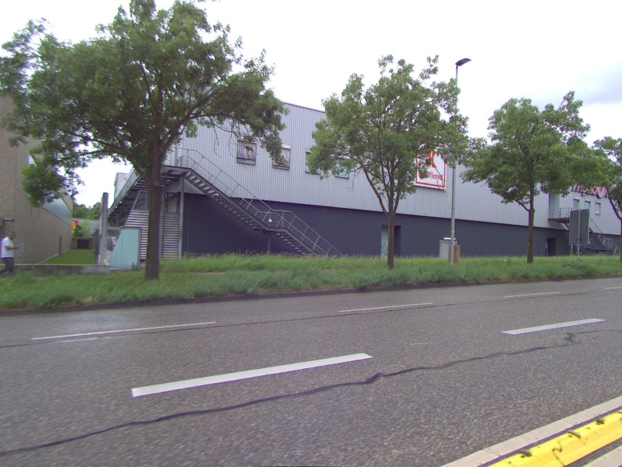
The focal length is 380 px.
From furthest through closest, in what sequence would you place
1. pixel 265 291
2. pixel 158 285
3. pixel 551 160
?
pixel 551 160 → pixel 265 291 → pixel 158 285

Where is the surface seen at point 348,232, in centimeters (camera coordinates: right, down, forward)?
(295, -10, 3066)

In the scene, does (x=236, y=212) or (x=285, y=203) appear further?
(x=285, y=203)

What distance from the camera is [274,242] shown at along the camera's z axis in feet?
90.0

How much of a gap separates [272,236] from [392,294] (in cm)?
1677

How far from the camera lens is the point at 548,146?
18.0 meters

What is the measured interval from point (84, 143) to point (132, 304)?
23.0ft

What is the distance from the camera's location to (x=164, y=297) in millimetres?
10252

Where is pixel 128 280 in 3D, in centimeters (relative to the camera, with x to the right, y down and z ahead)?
(-550, 136, 1145)

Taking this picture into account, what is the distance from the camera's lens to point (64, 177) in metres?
13.5

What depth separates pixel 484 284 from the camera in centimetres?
1463

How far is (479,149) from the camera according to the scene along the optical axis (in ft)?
53.8

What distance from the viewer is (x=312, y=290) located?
488 inches

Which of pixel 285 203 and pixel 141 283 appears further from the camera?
pixel 285 203

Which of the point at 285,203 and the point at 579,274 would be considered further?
the point at 285,203

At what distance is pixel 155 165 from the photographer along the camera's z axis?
39.5 ft

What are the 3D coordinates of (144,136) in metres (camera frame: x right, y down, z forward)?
(-5.24, -2.93, 11.98)

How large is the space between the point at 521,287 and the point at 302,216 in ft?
56.3

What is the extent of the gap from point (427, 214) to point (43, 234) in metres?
37.8

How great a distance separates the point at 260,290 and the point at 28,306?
572 centimetres

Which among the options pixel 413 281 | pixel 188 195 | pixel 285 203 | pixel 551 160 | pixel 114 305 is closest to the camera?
pixel 114 305

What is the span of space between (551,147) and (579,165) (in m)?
4.48

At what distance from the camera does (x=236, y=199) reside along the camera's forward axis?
2586 centimetres
